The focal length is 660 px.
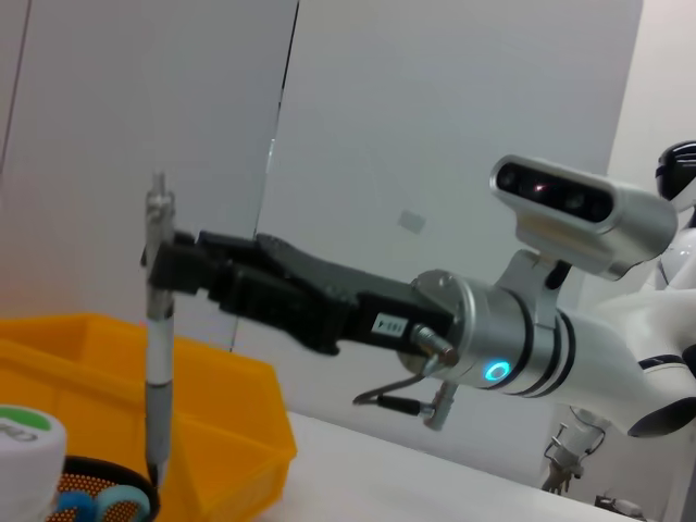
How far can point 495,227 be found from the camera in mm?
771

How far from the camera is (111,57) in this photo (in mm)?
546

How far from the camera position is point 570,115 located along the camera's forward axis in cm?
74.7

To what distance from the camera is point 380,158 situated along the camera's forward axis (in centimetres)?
80.5

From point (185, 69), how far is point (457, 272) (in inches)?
14.84

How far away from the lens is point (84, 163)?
0.545 metres

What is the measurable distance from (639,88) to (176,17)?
1.933 meters

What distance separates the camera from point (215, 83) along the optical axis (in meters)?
0.699

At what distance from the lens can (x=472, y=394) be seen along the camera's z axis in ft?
2.553

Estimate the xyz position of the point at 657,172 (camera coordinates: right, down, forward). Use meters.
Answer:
(0.901, -0.262, 1.907)

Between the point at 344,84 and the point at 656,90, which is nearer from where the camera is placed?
the point at 344,84

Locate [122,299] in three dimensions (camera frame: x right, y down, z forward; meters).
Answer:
(-0.208, 0.034, 0.634)

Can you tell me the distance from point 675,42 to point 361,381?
189.9 cm

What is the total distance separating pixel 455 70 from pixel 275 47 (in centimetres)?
21.7

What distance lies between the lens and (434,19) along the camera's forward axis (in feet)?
2.575

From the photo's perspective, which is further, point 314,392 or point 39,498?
point 314,392

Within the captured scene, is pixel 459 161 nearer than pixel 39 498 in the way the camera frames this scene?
No

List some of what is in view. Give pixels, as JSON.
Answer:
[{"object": "grey pen", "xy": [159, 337]}]
